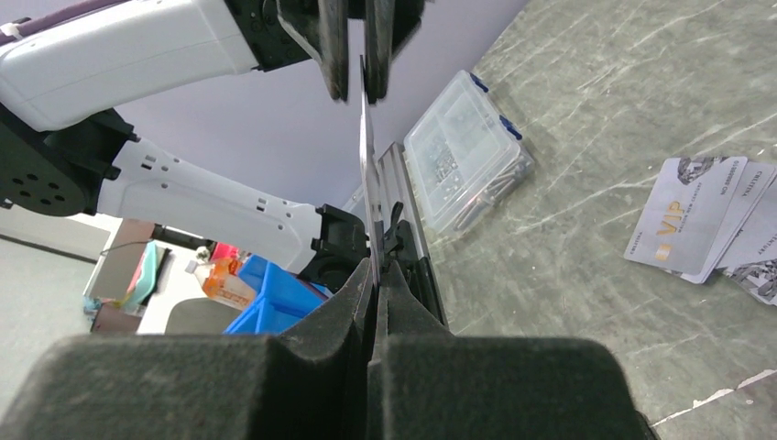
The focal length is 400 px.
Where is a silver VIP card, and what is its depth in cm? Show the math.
Position in the image: (694, 188)
Opposite edges: (660, 267), (708, 157)
Span in pixels = sqrt((708 - 660)^2 + (267 - 157)^2) = 120 px
Real span: about 8.6 cm
Depth = focal length * real span / span in pixels = 400 * 8.6 / 120 = 28.7 cm
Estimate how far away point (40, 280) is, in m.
2.516
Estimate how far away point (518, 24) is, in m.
0.548
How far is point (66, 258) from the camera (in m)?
2.673
